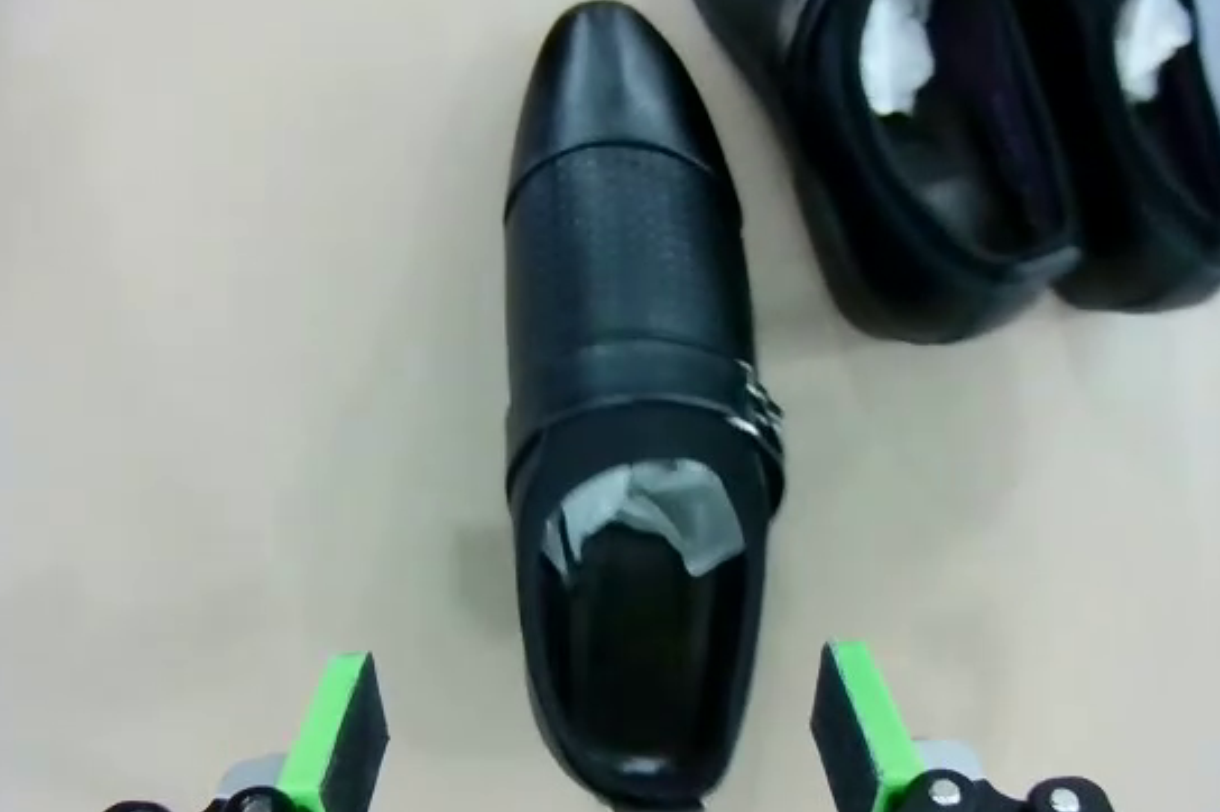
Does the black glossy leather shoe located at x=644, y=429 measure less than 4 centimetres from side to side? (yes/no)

no

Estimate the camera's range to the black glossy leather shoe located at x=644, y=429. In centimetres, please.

20.6 centimetres

